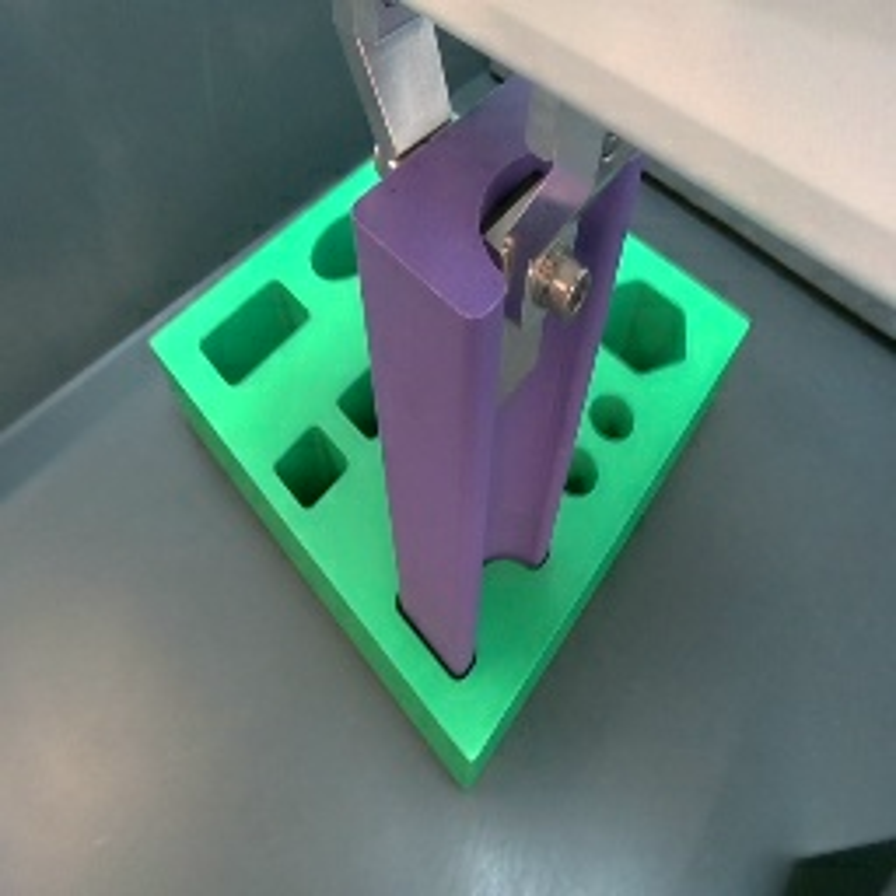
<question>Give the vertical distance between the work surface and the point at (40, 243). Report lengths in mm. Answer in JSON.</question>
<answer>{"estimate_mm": 58}</answer>
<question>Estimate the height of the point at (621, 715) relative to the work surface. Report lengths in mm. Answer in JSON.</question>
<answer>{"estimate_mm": 0}</answer>
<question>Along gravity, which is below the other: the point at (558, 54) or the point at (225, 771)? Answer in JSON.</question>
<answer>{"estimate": "point at (225, 771)"}</answer>
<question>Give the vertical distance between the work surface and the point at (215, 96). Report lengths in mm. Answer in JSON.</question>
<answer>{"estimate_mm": 71}</answer>
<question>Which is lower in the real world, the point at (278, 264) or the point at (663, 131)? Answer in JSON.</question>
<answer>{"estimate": "point at (278, 264)"}</answer>
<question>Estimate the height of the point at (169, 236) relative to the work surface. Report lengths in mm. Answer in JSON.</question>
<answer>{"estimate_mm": 27}</answer>
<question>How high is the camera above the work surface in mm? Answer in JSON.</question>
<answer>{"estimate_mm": 263}</answer>
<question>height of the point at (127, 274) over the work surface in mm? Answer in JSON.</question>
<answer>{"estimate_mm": 24}</answer>
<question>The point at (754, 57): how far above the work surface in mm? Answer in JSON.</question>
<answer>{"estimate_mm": 230}</answer>
